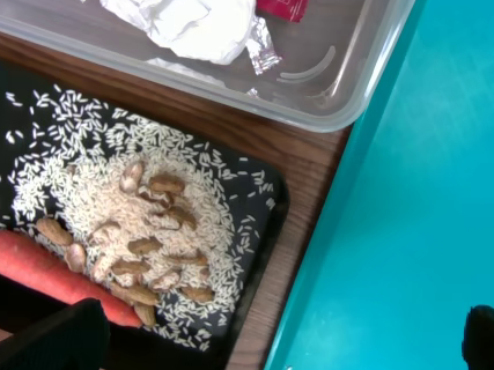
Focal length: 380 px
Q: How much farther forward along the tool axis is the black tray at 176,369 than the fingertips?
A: 130 mm along the approach axis.
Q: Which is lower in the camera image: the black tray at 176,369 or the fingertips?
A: In the camera image, the black tray at 176,369 appears lower than the fingertips.
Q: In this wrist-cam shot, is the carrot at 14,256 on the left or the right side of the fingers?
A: Should be left.
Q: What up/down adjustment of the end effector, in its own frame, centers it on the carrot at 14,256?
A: Move the gripper 96 mm down.
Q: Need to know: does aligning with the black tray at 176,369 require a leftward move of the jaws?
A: Yes.
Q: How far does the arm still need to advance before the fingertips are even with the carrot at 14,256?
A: Something like 156 mm.
